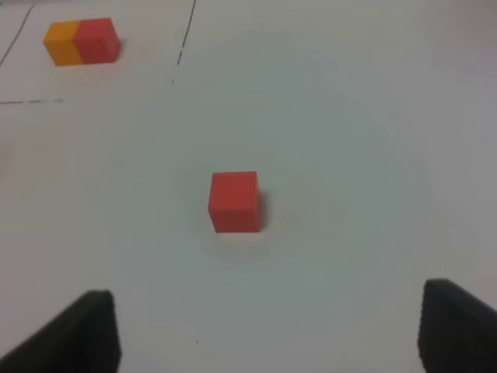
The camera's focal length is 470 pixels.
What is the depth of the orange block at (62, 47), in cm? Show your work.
Actual span ≈ 5.3 cm
Opposite edges: (60, 22), (64, 65)
Span in the image = sqrt((64 - 60)^2 + (65 - 22)^2) = 43 px
Distance from the camera = focal length * actual span / span in the image = 470 * 5.3 / 43 = 57.9 cm
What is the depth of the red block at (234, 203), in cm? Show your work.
Actual span ≈ 5.3 cm
Opposite edges: (234, 172), (234, 231)
Span in the image = 231 - 172 = 59 px
Distance from the camera = focal length * actual span / span in the image = 470 * 5.3 / 59 = 42.2 cm
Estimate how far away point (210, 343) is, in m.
0.361
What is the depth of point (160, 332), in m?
0.371
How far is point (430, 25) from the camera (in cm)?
58.3
